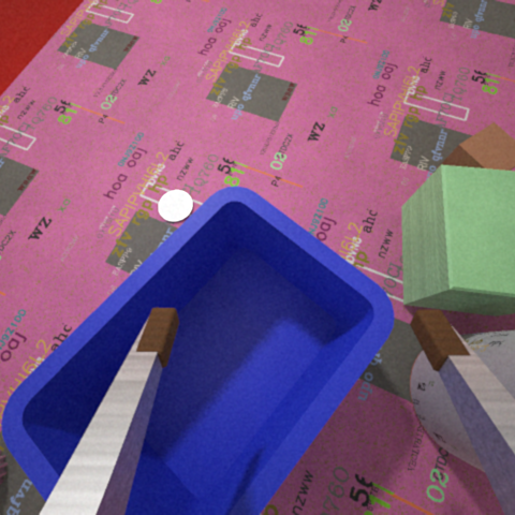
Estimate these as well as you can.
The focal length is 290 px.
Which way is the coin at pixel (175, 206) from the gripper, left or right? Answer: left
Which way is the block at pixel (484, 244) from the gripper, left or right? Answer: right
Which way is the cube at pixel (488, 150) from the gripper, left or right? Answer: right
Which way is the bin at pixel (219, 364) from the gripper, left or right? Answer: left
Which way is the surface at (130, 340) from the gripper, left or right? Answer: left
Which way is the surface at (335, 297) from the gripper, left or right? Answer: right
